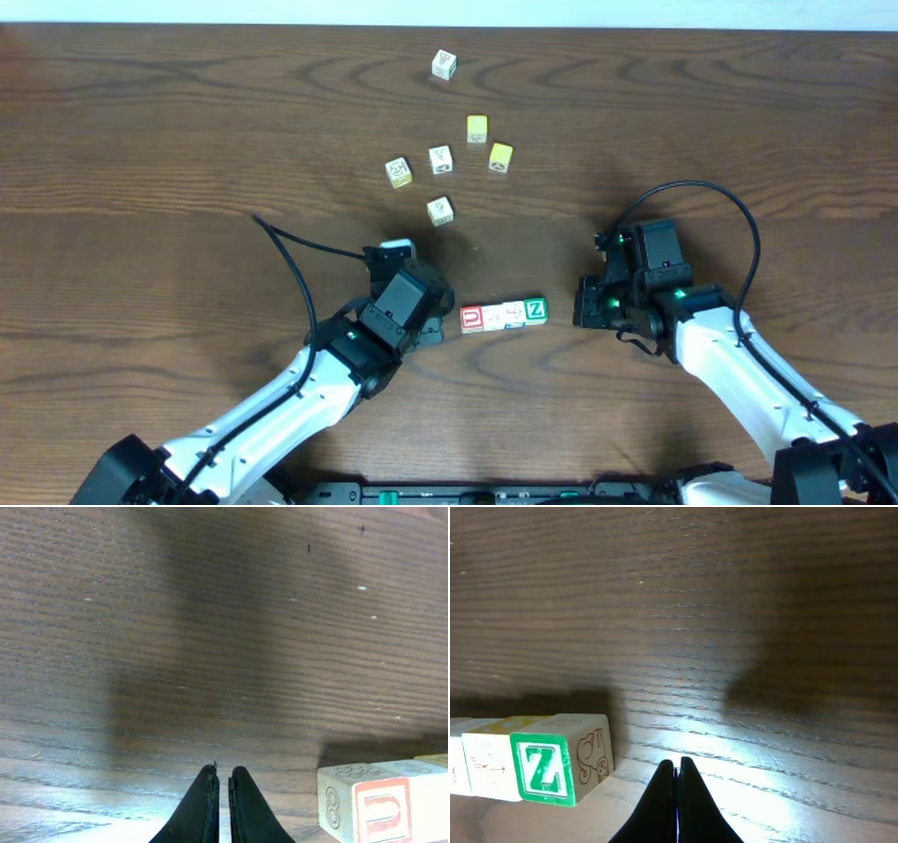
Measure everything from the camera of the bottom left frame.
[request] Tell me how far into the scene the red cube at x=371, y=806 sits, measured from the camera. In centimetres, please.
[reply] 12.8 centimetres
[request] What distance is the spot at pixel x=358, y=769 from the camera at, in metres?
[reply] 0.148 metres
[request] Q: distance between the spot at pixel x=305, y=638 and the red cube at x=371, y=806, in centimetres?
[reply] 8.4 centimetres
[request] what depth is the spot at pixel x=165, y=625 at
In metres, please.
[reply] 0.144 metres
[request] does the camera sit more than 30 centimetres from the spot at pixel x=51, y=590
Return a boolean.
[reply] False
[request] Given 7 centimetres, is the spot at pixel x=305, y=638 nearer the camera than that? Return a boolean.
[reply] False
